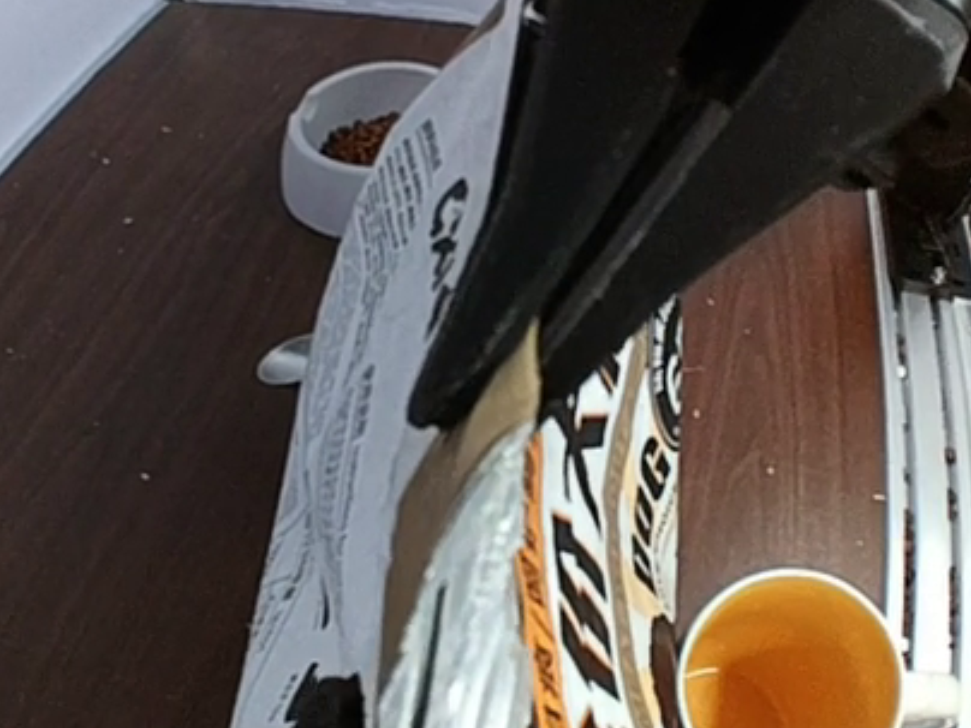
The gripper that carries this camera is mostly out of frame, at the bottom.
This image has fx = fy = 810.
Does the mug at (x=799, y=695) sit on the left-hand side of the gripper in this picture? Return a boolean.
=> false
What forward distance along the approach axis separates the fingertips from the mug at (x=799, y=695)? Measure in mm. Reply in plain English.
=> Only counting the approach direction, the mug at (x=799, y=695) is forward of the fingertip plane by 137 mm.
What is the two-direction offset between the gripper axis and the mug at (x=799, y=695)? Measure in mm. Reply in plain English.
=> In the tool frame, pointing the fingers straight at the mug at (x=799, y=695) calls for a shift of 175 mm to the right and 197 mm down.
